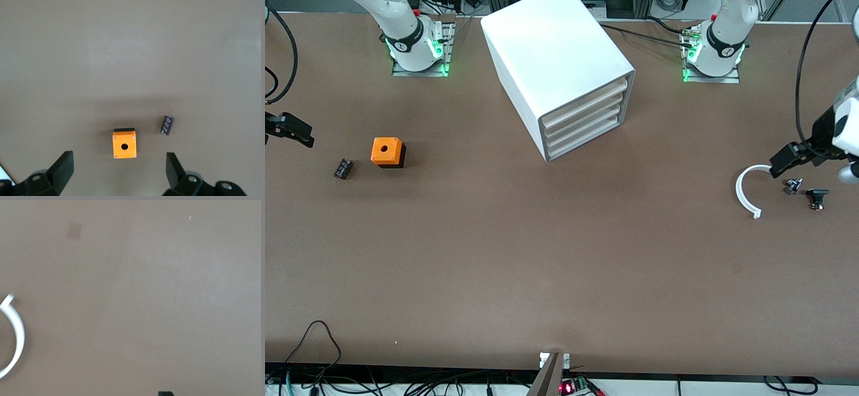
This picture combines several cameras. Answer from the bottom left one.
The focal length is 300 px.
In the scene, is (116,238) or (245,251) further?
(245,251)

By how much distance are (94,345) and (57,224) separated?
233 millimetres

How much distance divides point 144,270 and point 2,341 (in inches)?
11.45

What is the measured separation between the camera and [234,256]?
0.578 meters

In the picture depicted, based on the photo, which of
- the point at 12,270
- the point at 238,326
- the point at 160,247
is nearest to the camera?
the point at 12,270

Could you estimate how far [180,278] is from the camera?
1.852ft

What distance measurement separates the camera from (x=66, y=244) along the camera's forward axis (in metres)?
0.525

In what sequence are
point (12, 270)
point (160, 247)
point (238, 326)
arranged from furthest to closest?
point (238, 326) > point (160, 247) > point (12, 270)

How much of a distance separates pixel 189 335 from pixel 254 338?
0.412ft

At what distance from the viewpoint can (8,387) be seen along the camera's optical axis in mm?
531

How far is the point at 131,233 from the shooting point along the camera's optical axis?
542 mm

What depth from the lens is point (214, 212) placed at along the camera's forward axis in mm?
564

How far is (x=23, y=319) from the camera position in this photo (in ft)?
1.720

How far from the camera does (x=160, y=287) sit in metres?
0.560

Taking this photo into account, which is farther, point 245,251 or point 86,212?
point 245,251

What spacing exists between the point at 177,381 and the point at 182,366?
3.1 centimetres

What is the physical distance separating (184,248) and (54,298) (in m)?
0.256

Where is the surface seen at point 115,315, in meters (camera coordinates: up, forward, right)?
(-0.033, 0.551, -0.028)

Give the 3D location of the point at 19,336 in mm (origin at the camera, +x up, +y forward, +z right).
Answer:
(-70, 516, -200)

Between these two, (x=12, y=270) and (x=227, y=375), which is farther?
(x=227, y=375)

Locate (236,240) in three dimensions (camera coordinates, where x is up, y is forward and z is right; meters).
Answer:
(0.108, 0.575, 0.194)

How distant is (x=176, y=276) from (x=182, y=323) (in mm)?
88

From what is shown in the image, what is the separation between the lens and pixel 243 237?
0.577m
